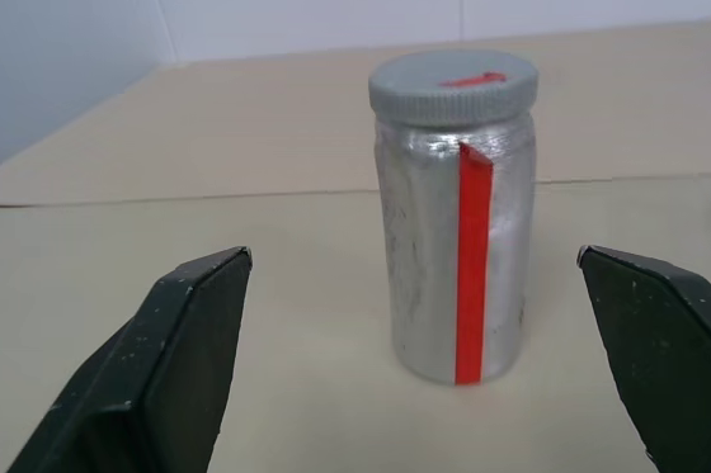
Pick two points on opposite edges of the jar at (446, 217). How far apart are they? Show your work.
Real size ≈ 4.7 cm
Opposite edges: (382, 217), (531, 217)
Apparent size = 531 - 382 = 149 px
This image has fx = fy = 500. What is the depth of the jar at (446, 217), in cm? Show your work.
Depth = focal length × real size / apparent size = 500 × 4.7 / 149 = 15.8 cm
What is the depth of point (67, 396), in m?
0.060
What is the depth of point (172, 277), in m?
0.079
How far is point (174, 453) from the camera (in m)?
0.065
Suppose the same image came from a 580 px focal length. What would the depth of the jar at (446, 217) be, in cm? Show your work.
Depth = focal length × real size / apparent size = 580 × 4.7 / 149 = 18.3 cm
